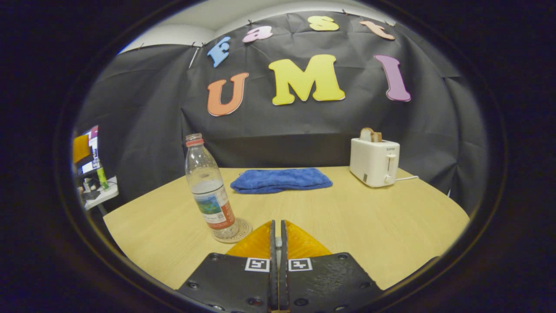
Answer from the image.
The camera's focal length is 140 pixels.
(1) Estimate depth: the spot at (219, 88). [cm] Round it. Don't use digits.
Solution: seventy-two centimetres
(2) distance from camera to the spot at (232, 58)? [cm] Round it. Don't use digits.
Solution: sixty-seven centimetres
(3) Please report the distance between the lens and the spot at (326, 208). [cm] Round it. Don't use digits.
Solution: thirty-three centimetres
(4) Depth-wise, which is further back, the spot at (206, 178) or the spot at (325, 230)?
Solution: the spot at (325, 230)
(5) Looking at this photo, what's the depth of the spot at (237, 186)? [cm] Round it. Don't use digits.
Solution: forty-five centimetres
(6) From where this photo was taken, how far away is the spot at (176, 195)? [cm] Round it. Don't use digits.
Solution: forty-one centimetres
